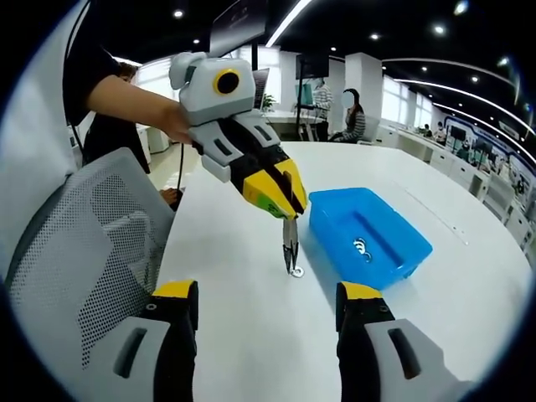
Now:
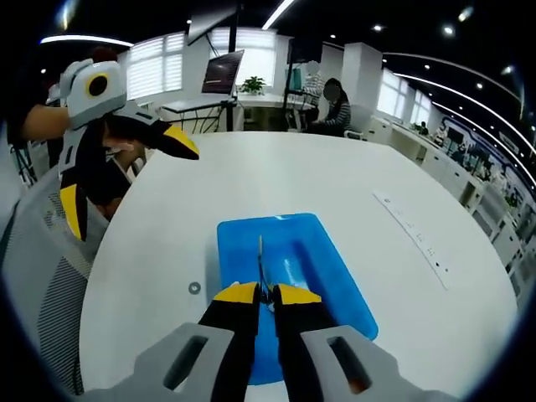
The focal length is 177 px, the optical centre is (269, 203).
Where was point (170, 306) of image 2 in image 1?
[275, 266]
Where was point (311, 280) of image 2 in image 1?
[375, 236]
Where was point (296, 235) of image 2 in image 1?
[355, 207]
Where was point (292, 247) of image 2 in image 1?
[354, 216]
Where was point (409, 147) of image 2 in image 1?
[417, 150]
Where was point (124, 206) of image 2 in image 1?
[189, 198]
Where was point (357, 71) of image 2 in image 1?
[359, 81]
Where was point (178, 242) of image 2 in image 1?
[263, 219]
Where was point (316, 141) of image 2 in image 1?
[340, 148]
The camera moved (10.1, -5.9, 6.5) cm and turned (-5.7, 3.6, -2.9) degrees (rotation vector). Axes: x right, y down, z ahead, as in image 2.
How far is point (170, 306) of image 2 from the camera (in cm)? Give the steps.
In image 1: (275, 266)
Lens distortion: too large to triangulate
Estimated depth ~ 15.1 cm
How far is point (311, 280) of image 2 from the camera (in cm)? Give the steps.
In image 1: (375, 236)
Lens distortion: too large to triangulate
Estimated depth ~ 19.9 cm
